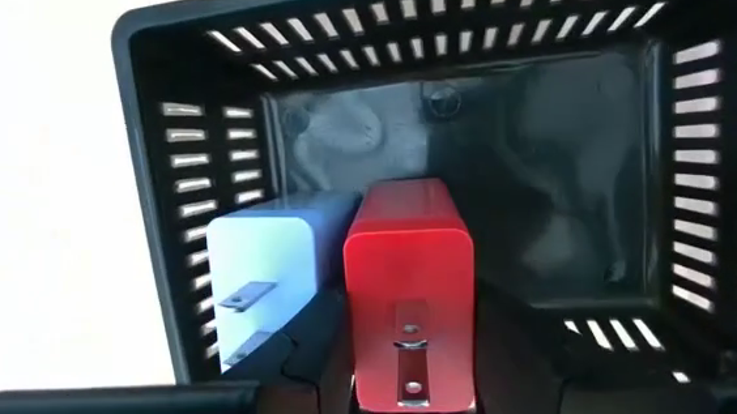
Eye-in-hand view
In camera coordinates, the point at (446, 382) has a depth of 9.7 centimeters.
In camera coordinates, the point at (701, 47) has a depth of 12.3 centimeters.
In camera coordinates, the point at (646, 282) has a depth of 14.2 centimeters.
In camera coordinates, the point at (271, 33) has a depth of 11.1 centimeters.
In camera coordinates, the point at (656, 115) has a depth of 13.5 centimeters.
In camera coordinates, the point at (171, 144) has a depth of 11.4 centimeters.
